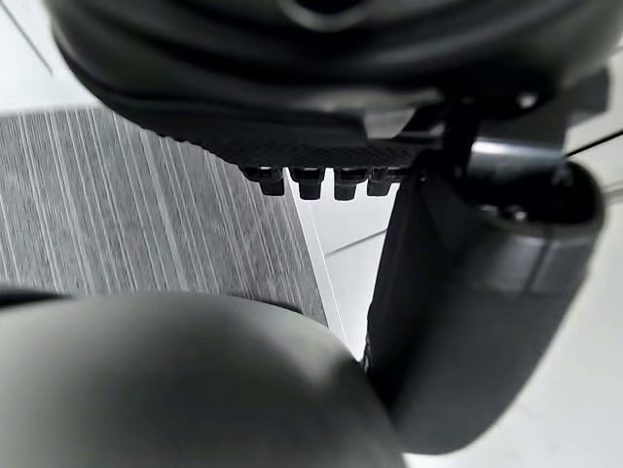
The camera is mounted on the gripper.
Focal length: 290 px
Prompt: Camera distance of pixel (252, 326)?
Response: 8.8 cm

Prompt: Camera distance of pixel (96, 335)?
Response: 7.3 cm

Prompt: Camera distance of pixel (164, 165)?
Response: 65.7 cm

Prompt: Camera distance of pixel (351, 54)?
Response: 4.5 cm

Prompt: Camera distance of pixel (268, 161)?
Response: 7.9 cm

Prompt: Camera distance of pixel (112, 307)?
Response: 8.3 cm

